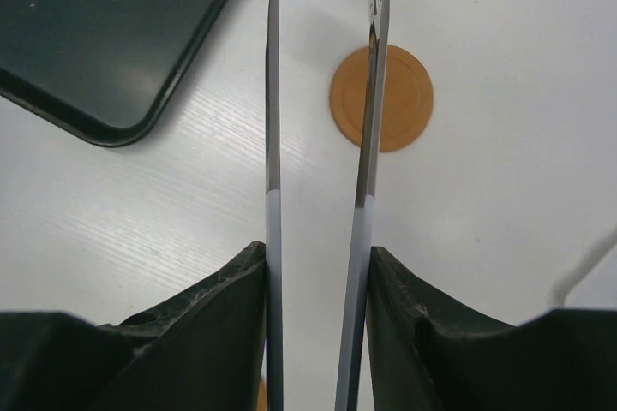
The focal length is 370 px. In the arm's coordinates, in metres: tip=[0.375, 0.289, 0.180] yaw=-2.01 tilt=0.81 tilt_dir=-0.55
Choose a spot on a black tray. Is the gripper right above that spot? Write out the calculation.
Black tray: at (85, 59)
Spot straight below the gripper: (296, 210)
Offset right in the picture ~ -0.165 m
Offset up in the picture ~ 0.118 m
Picture right, in the arm's axes = (cos(yaw), sin(yaw)) = (cos(-2.01), sin(-2.01)) = (-0.425, -0.905)
Picture up, in the arm's axes = (-sin(yaw), cos(yaw)) = (0.905, -0.425)
Move = offset right * picture right + offset up * picture up = -0.165 * (-0.425, -0.905) + 0.118 * (0.905, -0.425) = (0.177, 0.099) m
New position = tip + move = (0.375, 0.289) + (0.177, 0.099) = (0.552, 0.388) m
Length of the move = sqrt(0.177**2 + 0.099**2) = 0.203 m
Lined up (within 0.02 m)? 0.203 >= 0.02, so no
